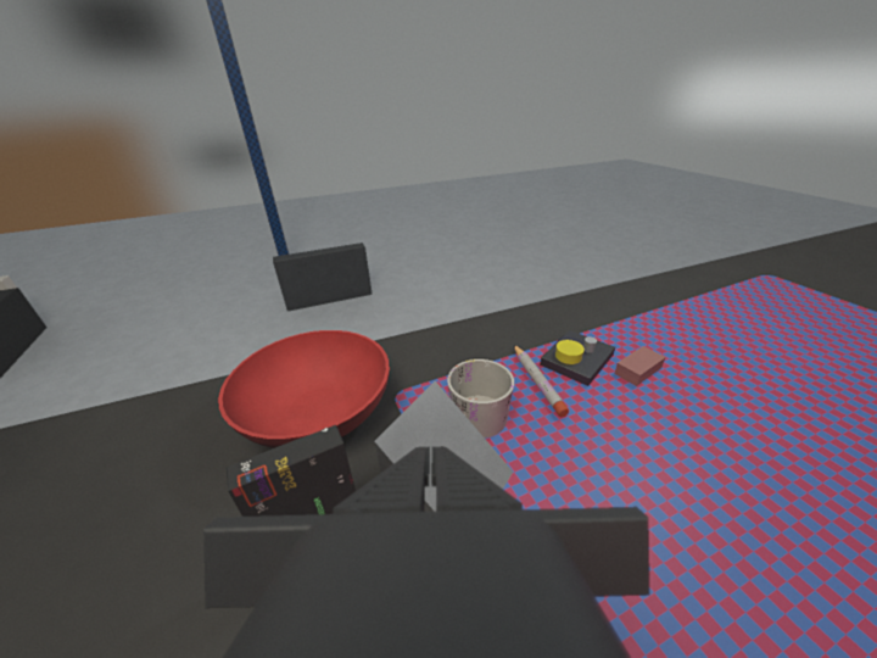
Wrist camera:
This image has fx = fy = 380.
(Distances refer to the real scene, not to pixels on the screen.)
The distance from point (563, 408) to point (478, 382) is 8.7 cm.
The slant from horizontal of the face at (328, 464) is 90°.
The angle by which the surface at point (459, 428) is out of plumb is 50°.
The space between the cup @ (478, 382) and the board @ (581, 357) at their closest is 8.2 cm.
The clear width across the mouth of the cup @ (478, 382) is 5.7 cm.
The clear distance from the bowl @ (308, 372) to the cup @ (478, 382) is 5.7 cm.
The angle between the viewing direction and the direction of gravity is 57°.
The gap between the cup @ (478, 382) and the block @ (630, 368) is 13.9 cm.
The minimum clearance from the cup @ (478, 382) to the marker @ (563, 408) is 4.5 cm.
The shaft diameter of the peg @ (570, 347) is 2.9 cm.
